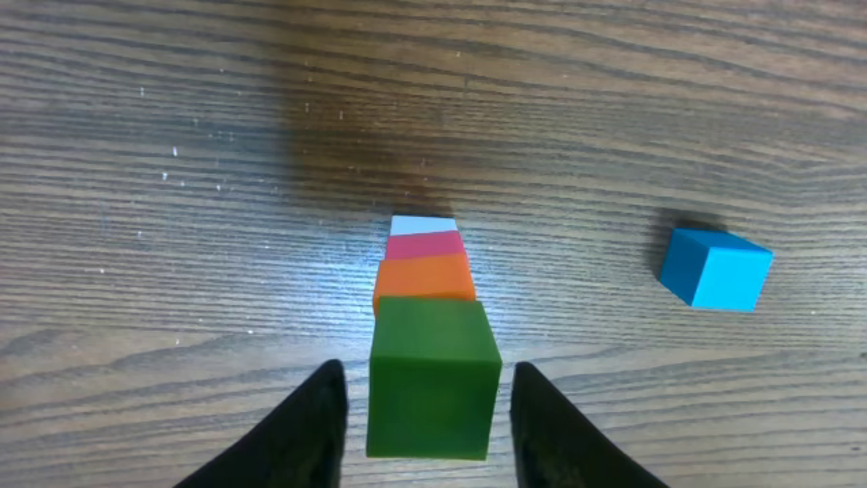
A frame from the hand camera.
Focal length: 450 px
**distance from fingertips to the orange cube seen at (423, 277)?
[A] 0.8 cm
[B] 2.9 cm
[C] 1.9 cm
[D] 1.2 cm**
B

**distance from fingertips to the lone blue cube seen at (715, 266)?
[A] 13.0 cm
[B] 19.5 cm**
A

**distance from fingertips to the green cube seen at (432, 380) (cm)?**
1.7 cm

